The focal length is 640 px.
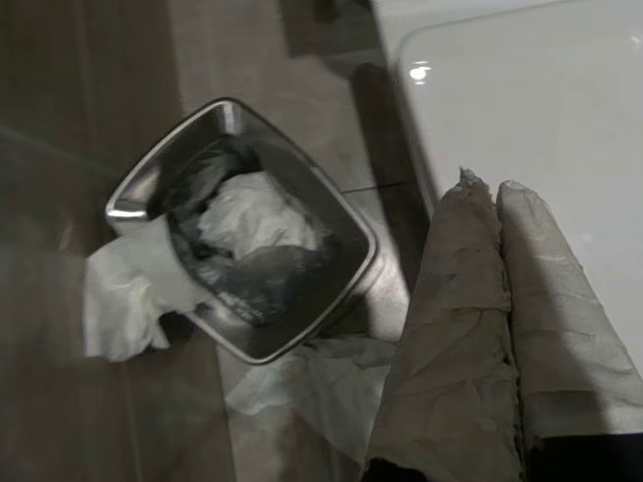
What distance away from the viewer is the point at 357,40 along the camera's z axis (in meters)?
0.918

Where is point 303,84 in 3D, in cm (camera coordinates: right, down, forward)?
(-2.0, -22.6, 92.7)

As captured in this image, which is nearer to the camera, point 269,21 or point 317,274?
point 317,274

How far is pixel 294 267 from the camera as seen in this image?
2.153 ft

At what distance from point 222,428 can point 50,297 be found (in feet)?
1.213

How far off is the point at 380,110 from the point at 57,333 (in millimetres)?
523

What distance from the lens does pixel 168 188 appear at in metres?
0.652

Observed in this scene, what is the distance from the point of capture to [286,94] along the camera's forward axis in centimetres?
93.0

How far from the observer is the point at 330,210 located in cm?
60.9

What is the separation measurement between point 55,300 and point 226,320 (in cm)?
14.3

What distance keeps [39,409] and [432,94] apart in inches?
14.67

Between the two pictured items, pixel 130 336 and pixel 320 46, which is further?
pixel 320 46

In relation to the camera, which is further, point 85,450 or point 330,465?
point 330,465

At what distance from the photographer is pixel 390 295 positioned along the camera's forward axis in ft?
2.833

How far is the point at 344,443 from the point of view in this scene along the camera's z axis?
854mm

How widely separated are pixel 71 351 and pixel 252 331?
150 mm

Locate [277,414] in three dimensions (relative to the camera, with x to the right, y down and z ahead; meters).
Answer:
(-0.053, 0.232, 0.873)

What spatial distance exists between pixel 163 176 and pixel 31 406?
23.4 cm

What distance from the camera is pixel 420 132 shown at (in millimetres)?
434

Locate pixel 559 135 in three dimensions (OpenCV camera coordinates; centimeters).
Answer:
(16.9, -7.5, 42.5)

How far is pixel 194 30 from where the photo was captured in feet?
3.143
